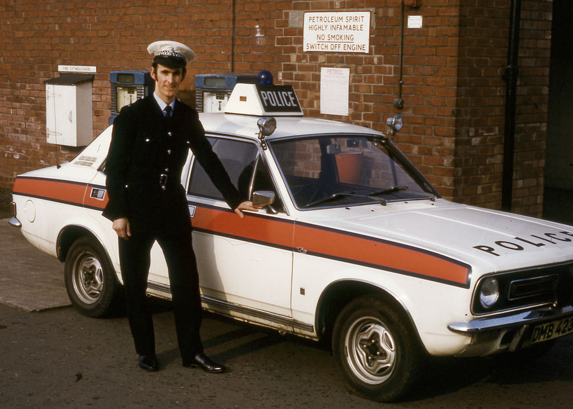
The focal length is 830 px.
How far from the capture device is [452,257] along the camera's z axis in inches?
171

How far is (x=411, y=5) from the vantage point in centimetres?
791

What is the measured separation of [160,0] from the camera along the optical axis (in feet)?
34.6

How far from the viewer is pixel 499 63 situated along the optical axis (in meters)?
8.18

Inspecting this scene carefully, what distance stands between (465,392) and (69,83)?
8.08 metres

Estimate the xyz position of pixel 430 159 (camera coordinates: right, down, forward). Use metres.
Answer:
(1.39, -0.43, 8.00)

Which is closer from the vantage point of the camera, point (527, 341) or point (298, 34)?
point (527, 341)

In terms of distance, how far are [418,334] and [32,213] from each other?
3.58 metres

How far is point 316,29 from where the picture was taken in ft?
29.0

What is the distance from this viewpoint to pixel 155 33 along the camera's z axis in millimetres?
10625

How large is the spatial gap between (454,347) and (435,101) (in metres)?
4.02

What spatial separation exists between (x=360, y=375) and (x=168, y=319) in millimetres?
2074

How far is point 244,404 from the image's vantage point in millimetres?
4668

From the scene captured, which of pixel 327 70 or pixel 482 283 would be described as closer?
pixel 482 283

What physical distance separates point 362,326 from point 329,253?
0.46 meters

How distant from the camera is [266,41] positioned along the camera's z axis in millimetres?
9422

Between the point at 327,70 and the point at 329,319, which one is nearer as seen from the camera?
the point at 329,319

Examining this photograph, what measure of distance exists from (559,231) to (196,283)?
2284 mm

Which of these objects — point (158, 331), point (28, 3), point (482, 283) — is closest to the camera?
point (482, 283)

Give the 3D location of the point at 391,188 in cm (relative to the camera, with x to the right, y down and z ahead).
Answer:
(70, -11, 554)

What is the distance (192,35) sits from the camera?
10.2 metres

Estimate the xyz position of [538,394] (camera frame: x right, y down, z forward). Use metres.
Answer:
(1.50, 1.13, 4.96)

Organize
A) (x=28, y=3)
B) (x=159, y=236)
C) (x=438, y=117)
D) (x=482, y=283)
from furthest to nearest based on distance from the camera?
(x=28, y=3) > (x=438, y=117) > (x=159, y=236) > (x=482, y=283)
